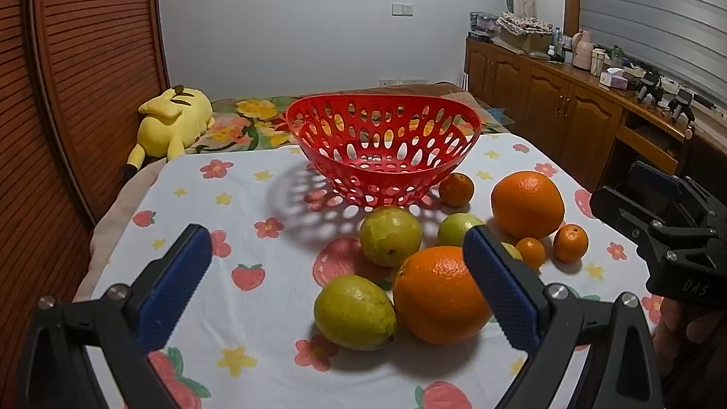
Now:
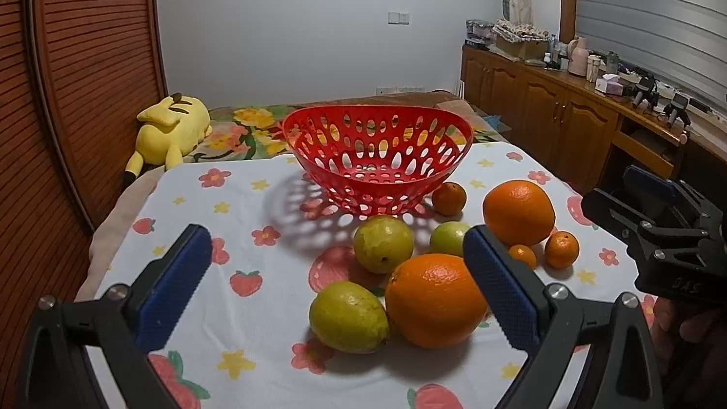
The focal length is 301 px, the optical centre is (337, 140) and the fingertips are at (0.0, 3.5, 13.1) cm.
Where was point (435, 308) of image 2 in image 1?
[445, 302]
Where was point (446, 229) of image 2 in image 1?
[454, 220]
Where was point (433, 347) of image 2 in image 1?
[441, 343]
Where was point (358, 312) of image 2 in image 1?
[365, 307]
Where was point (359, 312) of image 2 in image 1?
[365, 307]
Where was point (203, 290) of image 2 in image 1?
[203, 285]
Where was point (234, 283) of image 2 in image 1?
[236, 276]
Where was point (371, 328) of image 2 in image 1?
[378, 323]
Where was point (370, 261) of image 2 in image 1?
[376, 253]
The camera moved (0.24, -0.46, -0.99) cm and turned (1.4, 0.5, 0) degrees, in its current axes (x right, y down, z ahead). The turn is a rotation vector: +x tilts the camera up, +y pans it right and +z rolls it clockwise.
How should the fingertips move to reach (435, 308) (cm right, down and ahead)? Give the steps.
In image 1: (445, 302)
Lens distortion: too large to triangulate
Estimated depth ≈ 18.4 cm
Right of the camera ≈ 7.1 cm
Down from the camera ≈ 12.1 cm
From the fingertips = (right, down, depth) - fingertips = (7.1, 12.1, 18.4) - (0.0, 3.5, 13.1) = (7.1, 8.6, 5.3) cm
Is that point where the fingertips would close? no
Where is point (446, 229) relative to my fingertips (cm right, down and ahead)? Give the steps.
In image 1: (454, 220)
Lens distortion: small
Corrected for the turn = (454, 220) rotated by (-1.4, -0.5, 0) degrees = (452, 228)
Parallax in x = 452 - 446 = 6 px, too small to triangulate
Estimated depth ≈ 29.1 cm
Right of the camera ≈ 11.3 cm
Down from the camera ≈ 9.3 cm
From the fingertips = (right, down, depth) - fingertips = (11.3, 9.3, 29.1) - (0.0, 3.5, 13.1) = (11.3, 5.8, 16.0) cm
Is that point where the fingertips would close? no
